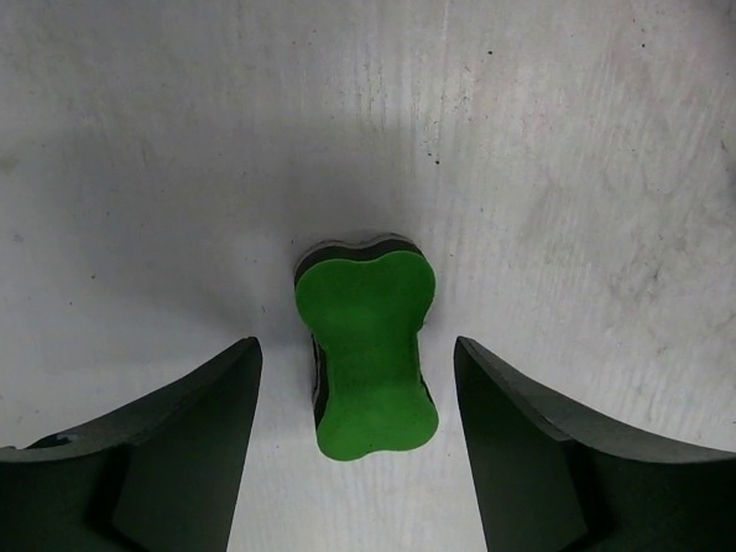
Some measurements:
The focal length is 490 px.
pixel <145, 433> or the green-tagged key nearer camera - not in this picture
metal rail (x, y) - not in frame
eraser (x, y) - <369, 359>
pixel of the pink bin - not found
